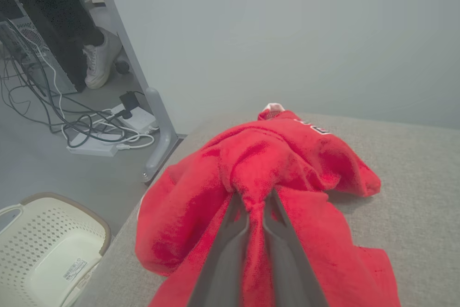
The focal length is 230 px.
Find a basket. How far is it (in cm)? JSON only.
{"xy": [27, 267], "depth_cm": 57.1}
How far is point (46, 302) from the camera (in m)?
0.516
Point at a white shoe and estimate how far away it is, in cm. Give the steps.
Position in the image: (102, 53)
Endpoints: (86, 84), (109, 32)
Apparent size = √((109 − 86)² + (84 − 32)²) = 57 px
Physical size ≈ 29.5 cm
Depth = focal length × physical size / apparent size = 230 × 29.5 / 57 = 119.0 cm
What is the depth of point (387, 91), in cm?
52.4
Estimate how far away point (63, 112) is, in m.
1.104
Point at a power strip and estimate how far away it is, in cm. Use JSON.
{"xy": [140, 122], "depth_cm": 99.8}
